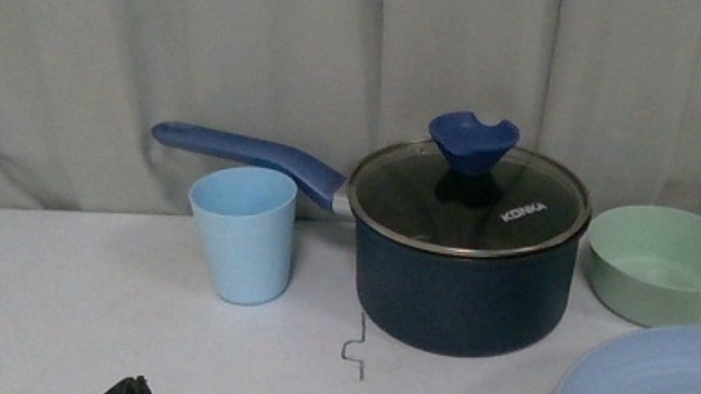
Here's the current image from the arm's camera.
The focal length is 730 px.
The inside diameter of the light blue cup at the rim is 6.9 cm.
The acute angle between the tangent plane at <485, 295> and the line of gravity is 6°.
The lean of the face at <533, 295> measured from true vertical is 4°.
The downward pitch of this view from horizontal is 28°.
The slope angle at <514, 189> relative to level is 1°.
